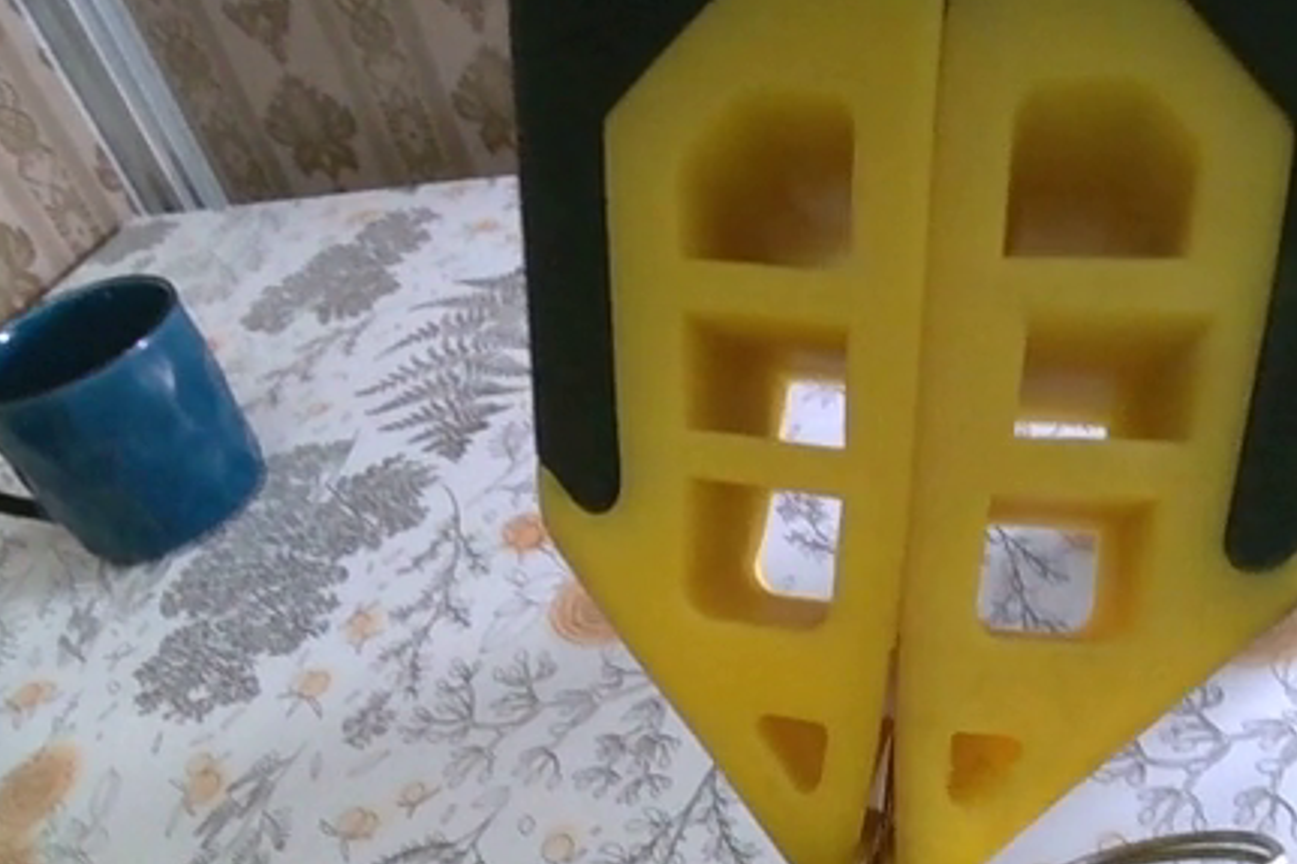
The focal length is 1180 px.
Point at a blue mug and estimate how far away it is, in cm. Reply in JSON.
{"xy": [82, 438], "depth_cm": 42.8}
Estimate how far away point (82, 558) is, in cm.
48.7
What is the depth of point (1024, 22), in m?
0.066
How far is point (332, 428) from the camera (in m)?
0.521
